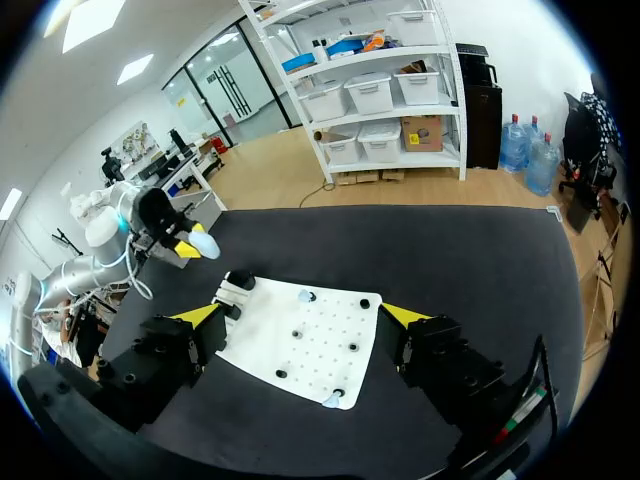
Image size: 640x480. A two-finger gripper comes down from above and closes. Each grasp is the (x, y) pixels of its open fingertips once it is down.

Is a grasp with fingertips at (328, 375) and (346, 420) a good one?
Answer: Yes

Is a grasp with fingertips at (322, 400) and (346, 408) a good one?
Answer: Yes

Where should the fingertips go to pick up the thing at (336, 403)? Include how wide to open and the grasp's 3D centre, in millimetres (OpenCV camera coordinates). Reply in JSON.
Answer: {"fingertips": [[321, 394], [352, 400]], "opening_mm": 38, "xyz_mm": [33, 188, 186]}

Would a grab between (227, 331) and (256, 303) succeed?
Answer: Yes

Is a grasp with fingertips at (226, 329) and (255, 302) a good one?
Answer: Yes

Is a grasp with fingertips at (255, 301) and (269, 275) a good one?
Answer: No

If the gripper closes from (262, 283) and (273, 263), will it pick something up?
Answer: No

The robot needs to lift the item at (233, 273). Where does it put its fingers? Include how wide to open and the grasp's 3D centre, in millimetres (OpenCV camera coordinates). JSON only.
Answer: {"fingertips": [[237, 294], [251, 270]], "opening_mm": 52, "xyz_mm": [-112, 88, 362]}

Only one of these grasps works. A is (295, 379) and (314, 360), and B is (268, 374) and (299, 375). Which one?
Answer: B

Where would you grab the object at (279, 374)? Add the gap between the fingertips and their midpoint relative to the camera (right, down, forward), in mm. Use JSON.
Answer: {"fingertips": [[282, 386], [283, 364]], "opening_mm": 32, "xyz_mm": [-31, 185, 230]}

